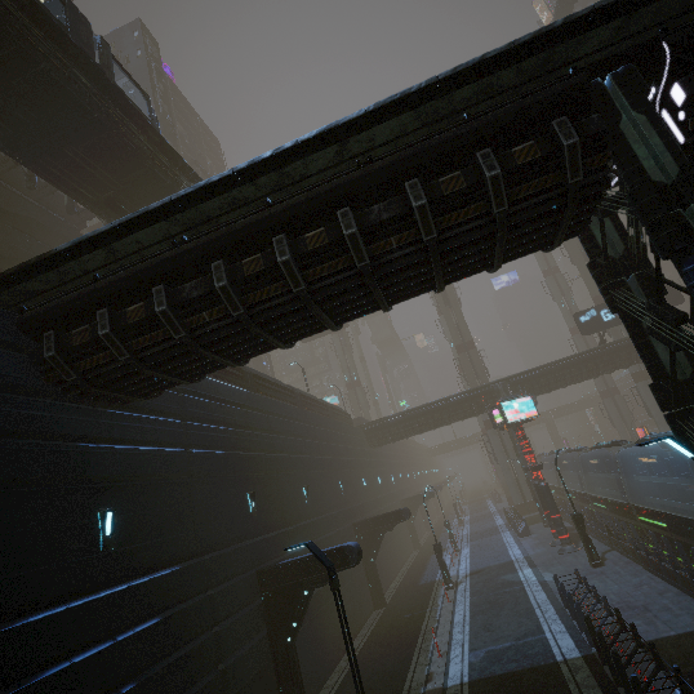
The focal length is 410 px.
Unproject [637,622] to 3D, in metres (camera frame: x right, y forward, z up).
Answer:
(9.47, 12.60, -8.96)

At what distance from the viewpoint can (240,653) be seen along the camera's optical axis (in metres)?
11.8

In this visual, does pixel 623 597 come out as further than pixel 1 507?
Yes

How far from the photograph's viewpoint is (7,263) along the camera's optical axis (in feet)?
76.2

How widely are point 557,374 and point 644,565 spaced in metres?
18.9

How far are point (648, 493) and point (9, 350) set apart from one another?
25.8 meters

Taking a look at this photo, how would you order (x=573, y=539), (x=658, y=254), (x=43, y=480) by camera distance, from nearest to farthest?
(x=658, y=254) < (x=43, y=480) < (x=573, y=539)

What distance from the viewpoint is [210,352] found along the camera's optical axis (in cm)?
937

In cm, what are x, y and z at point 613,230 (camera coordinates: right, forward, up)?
(612, 925, 267)

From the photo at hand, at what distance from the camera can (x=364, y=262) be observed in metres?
7.86

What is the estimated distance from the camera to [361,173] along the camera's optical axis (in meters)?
7.71

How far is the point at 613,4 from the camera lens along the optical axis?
639cm

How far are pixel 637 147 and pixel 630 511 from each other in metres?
20.6

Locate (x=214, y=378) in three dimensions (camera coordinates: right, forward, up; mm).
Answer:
(-5301, 16952, -1295)

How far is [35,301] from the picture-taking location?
31.0 feet

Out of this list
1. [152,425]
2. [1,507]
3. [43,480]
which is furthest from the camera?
[152,425]

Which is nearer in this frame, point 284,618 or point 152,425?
point 152,425

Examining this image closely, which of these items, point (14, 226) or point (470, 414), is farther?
point (470, 414)

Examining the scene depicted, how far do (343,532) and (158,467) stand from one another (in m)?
14.7

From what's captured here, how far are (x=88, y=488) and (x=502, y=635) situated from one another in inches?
589

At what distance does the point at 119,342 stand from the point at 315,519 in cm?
1475

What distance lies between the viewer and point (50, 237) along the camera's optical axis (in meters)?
26.8

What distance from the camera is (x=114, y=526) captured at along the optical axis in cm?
969
